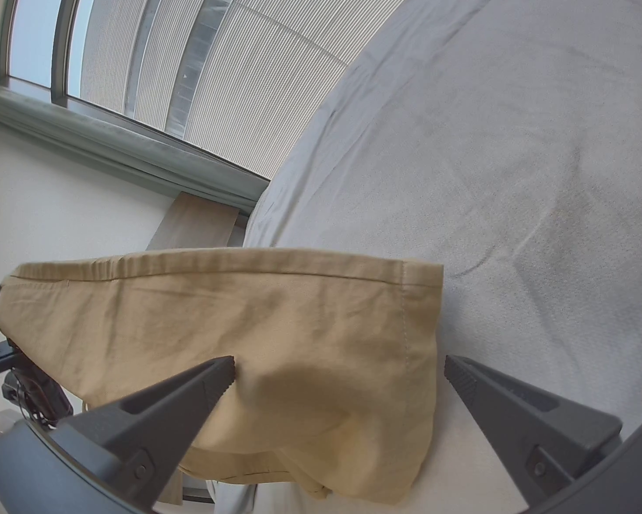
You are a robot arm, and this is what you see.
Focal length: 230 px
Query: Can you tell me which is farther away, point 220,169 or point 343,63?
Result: Given point 220,169 and point 343,63, the farther one from the lens is point 220,169.
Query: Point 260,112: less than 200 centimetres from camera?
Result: Yes.
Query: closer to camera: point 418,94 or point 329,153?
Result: Of point 329,153 and point 418,94, the one nearer the lens is point 418,94.
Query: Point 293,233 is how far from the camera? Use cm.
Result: The range from the camera to point 293,233 is 49.9 centimetres.
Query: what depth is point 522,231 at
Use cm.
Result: Point 522,231 lies at roughly 10.5 centimetres from the camera.
